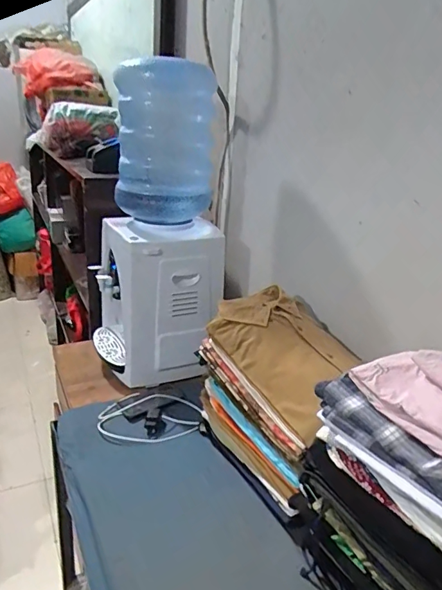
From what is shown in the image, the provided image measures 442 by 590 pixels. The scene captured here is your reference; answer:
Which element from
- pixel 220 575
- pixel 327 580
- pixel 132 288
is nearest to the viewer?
pixel 327 580

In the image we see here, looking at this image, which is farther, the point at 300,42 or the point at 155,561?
the point at 300,42

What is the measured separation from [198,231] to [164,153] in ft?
0.799

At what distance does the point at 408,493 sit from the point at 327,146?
91.9cm

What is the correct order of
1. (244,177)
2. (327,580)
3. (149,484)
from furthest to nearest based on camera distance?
(244,177), (149,484), (327,580)

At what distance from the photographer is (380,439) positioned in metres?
0.621

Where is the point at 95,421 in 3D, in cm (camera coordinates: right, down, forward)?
(-30.5, 30.6, 113.6)

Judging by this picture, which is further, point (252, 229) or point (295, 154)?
point (252, 229)

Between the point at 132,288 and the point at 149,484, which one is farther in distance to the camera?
the point at 132,288

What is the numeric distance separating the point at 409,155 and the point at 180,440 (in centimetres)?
91.5

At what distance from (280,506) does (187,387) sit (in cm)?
55.5

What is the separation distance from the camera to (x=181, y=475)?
1.028m

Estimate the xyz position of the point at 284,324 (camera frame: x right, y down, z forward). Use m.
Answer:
(0.134, 0.063, 0.983)

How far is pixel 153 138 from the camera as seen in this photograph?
1141 mm

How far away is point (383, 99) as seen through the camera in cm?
115.0

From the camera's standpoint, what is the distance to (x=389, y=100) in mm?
1140

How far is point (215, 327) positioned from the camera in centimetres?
101.9

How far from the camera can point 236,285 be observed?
1.547m

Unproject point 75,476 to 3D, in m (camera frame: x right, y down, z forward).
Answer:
(-0.316, 0.394, 1.018)

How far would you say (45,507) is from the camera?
6.282 feet

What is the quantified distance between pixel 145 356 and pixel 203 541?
52.4 centimetres

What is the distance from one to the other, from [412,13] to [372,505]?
103.5 cm

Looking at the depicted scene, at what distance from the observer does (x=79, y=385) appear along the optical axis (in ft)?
4.361
